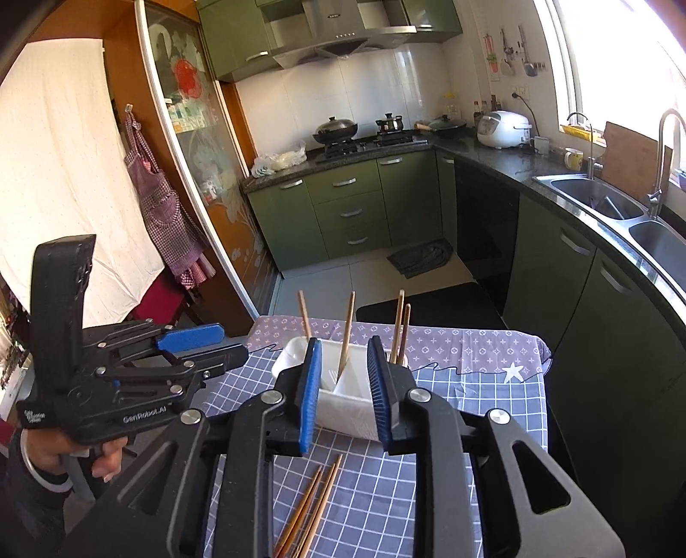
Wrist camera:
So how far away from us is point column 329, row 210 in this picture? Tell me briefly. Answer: About 5.6 feet.
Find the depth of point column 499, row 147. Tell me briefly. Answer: That's 3.6 feet.
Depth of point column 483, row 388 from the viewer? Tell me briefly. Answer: Depth: 1.1 feet.
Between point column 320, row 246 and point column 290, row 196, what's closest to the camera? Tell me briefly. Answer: Point column 290, row 196 is closer to the camera.
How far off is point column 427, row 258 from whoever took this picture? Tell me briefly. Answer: Approximately 5.9 feet.
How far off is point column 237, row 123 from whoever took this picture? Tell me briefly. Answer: 5.2 feet.
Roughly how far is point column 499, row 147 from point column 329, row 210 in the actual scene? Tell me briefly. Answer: approx 3.7 feet
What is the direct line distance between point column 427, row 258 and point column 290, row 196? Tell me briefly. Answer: 3.4 feet
